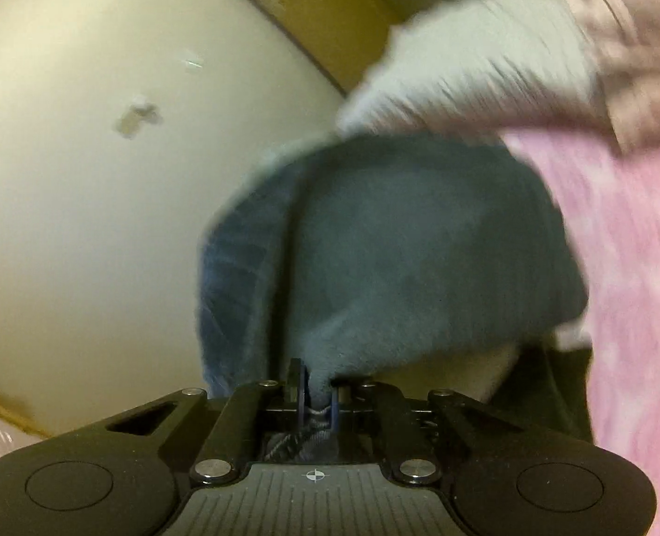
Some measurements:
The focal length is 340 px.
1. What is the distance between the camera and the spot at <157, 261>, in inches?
44.6 in
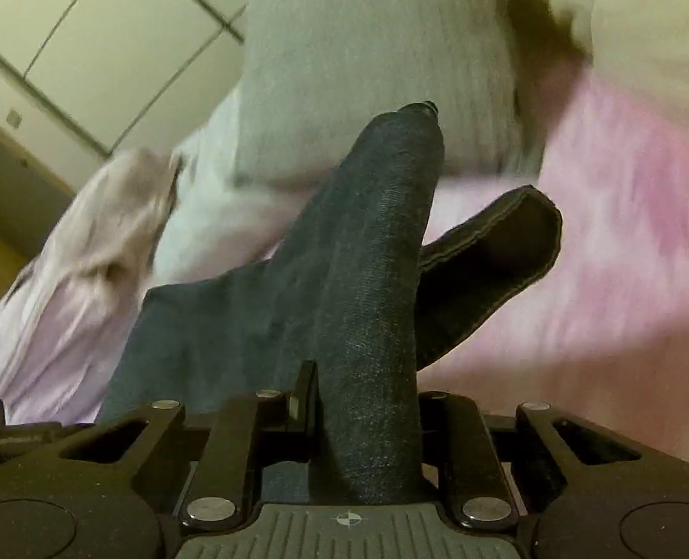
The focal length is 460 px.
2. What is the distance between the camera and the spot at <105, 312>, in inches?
26.3 in
